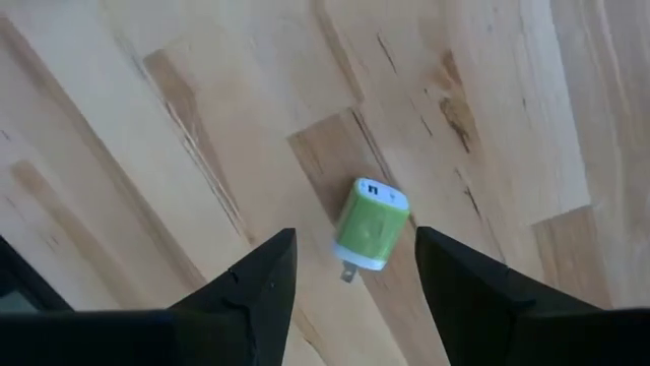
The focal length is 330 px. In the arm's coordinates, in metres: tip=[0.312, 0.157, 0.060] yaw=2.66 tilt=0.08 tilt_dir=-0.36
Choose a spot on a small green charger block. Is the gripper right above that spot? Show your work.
Small green charger block: pixel (376, 212)
Where the gripper would land: (362, 183)
Gap right in the image ≈ 0.007 m
Gap up in the image ≈ -0.011 m
Image right, in the arm's axes = (cos(yaw), sin(yaw)) = (cos(2.66), sin(2.66)) = (-0.886, 0.463)
Image up, in the arm's axes = (-sin(yaw), cos(yaw)) = (-0.463, -0.886)
Move = gap right * image right + gap up * image up = 0.007 * (-0.886, 0.463) + (-0.011) * (-0.463, -0.886) = (-0.001, 0.013) m
Goal = tip + move = (0.312, 0.157) + (-0.001, 0.013) = (0.311, 0.170) m
Length of the move = sqrt((-0.001)^2 + 0.013^2) = 0.013 m
Lined up (within 0.02 m)? 0.013 < 0.02, so yes
